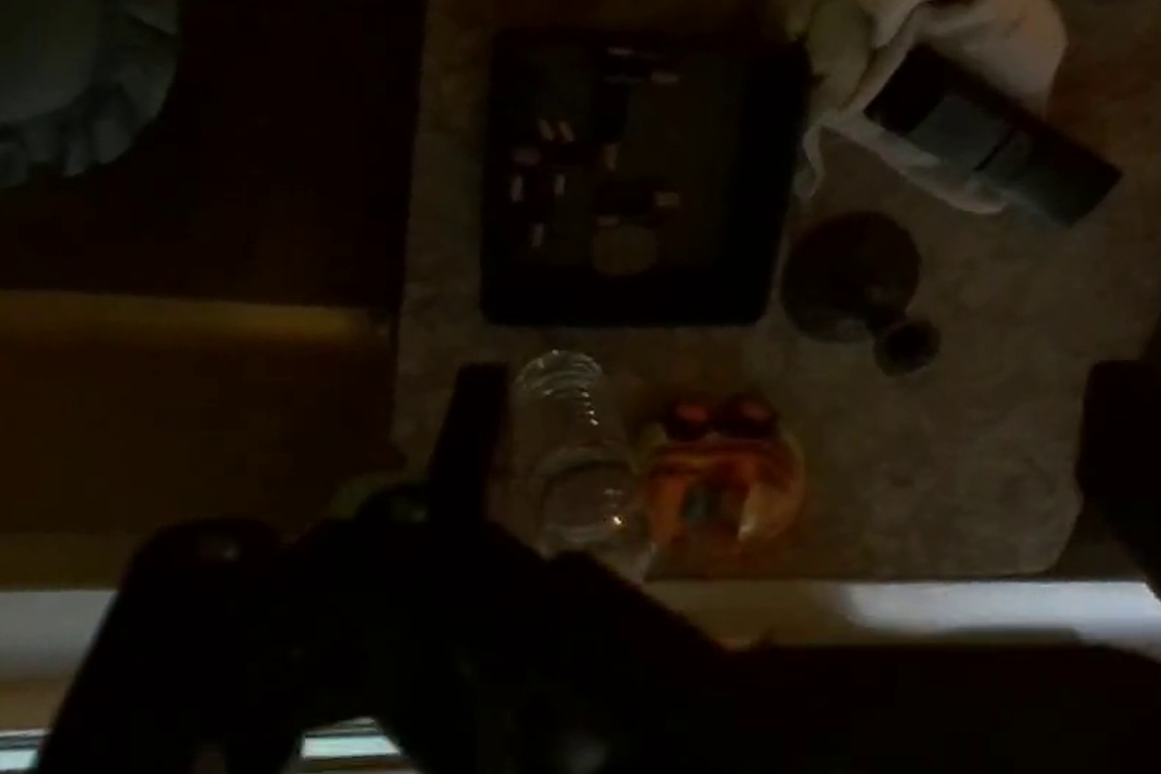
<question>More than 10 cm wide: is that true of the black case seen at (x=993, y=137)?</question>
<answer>No.</answer>
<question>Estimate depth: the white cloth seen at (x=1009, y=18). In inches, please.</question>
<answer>22.0 in.</answer>
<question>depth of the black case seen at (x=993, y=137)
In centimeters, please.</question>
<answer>62.4 cm.</answer>
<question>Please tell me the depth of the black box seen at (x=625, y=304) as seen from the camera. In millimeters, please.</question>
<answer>638 mm.</answer>
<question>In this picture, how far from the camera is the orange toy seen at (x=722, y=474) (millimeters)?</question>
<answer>708 mm.</answer>
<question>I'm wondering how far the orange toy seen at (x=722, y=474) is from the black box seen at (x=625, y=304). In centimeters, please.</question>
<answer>15.1 cm.</answer>
